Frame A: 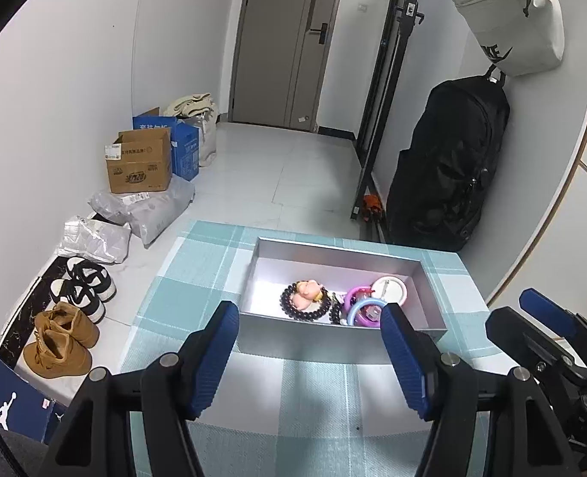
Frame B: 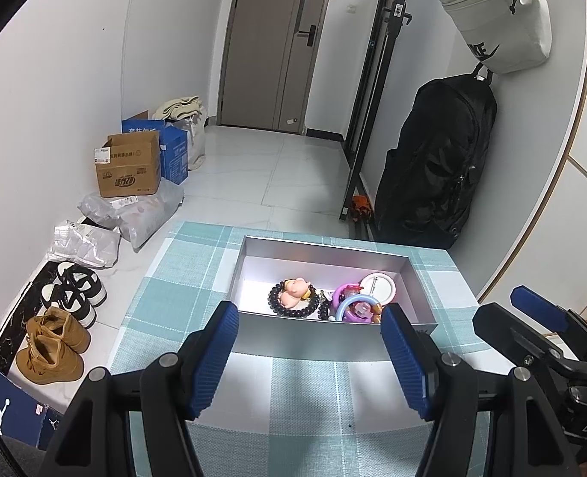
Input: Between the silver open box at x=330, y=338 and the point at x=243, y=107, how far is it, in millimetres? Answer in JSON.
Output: {"value_mm": 2494}
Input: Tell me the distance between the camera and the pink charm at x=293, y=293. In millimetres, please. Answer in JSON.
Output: {"value_mm": 265}
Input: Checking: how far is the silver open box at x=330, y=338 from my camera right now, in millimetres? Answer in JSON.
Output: {"value_mm": 202}
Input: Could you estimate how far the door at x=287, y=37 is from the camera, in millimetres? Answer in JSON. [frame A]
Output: {"value_mm": 1831}
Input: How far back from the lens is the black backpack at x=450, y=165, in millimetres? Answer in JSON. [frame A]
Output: {"value_mm": 433}
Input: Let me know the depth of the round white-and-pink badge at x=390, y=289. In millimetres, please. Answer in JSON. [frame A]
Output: {"value_mm": 277}
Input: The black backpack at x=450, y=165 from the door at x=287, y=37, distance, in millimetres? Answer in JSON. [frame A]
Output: {"value_mm": 2183}
